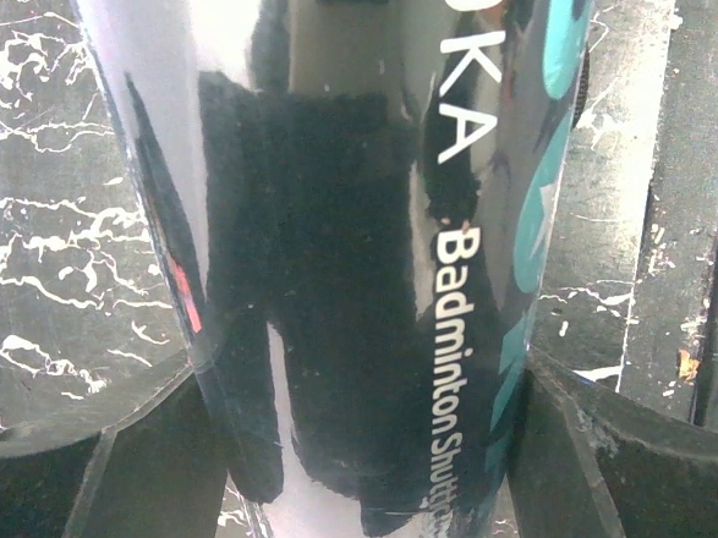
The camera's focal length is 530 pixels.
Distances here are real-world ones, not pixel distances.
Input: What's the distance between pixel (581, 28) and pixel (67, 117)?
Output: 34.9 centimetres
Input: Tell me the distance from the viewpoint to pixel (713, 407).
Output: 23.1 centimetres
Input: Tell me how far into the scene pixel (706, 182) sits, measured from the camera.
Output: 22.9 centimetres
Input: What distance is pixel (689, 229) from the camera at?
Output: 23.2 centimetres
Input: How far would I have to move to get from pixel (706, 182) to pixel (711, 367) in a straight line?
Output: 8.3 centimetres
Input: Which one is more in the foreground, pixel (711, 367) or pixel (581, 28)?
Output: pixel (581, 28)
